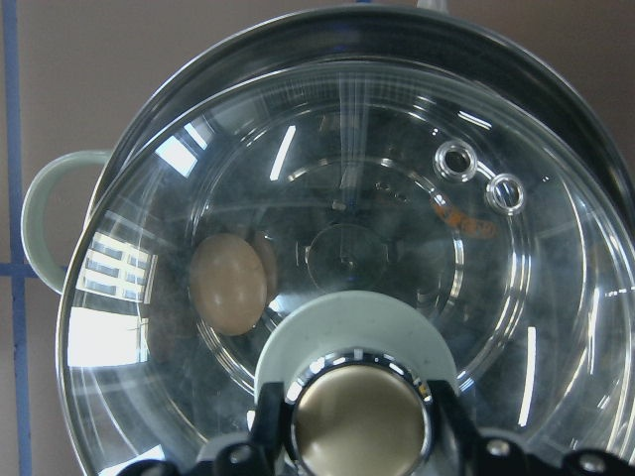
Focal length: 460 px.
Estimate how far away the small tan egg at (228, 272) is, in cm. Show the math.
Actual size ≈ 5.7 cm
Endpoints: (228, 234), (228, 334)
Size in the image = 334 − 234 = 100 px
Distance = focal length × actual size ÷ size in the image = 460 × 5.7 ÷ 100 = 26.2 cm
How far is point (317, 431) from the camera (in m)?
0.14
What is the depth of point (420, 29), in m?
0.19
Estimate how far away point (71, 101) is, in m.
0.32
